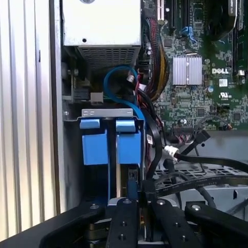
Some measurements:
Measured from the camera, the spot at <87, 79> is 21.6 centimetres away.
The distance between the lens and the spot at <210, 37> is 28.8 centimetres.
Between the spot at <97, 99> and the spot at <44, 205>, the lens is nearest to the spot at <97, 99>.
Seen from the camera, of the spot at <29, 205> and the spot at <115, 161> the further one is the spot at <29, 205>.
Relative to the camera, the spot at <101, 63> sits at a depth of 21.4 centimetres.
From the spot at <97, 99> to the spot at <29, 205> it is 23.0 centimetres.
